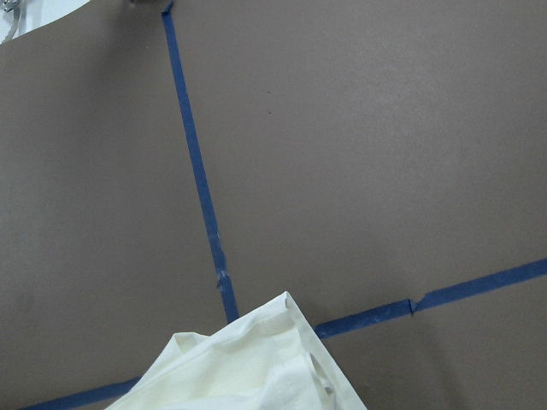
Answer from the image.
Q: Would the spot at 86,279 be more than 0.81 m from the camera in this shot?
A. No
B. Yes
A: A.
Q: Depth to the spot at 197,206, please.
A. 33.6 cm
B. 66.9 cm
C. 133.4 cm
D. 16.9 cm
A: A.
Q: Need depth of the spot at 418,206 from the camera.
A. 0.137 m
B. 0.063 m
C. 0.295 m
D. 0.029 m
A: C.
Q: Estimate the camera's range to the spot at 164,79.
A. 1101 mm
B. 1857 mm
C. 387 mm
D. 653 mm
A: C.
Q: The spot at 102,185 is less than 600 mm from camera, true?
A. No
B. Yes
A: B.
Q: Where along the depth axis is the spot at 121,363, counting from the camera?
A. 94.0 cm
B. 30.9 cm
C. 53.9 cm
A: B.
